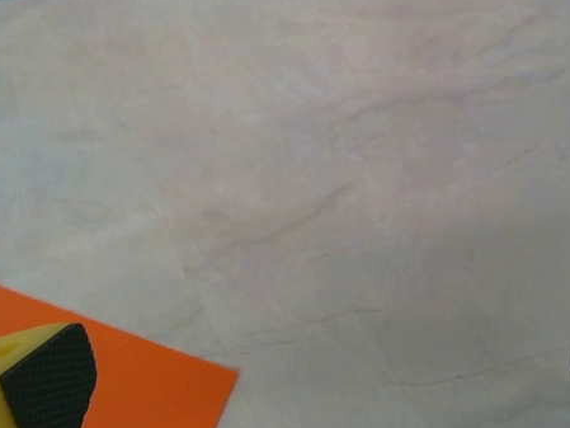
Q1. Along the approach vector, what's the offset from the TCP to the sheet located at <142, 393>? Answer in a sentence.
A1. Depth-wise, along the approach, the sheet located at <142, 393> lies in front of the fingers by 7.8 centimetres.

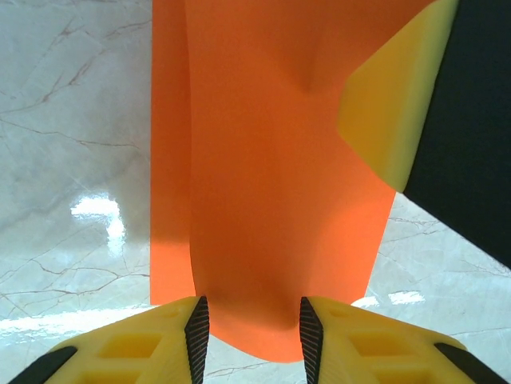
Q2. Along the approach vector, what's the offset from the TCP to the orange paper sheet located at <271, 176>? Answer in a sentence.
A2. Depth-wise, along the approach, the orange paper sheet located at <271, 176> lies in front of the fingers by 3.2 centimetres.

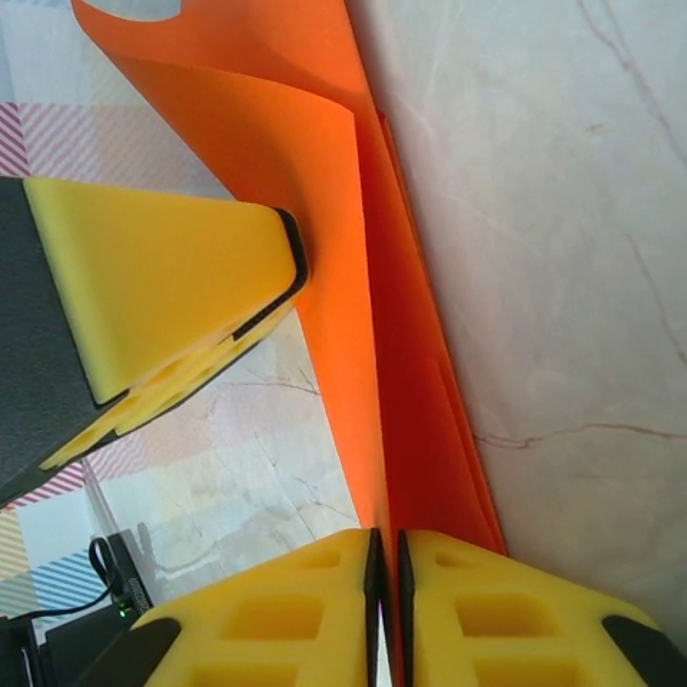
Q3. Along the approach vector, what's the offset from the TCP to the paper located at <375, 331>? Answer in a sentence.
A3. Depth-wise, along the approach, the paper located at <375, 331> lies in front of the fingers by 1.9 centimetres.

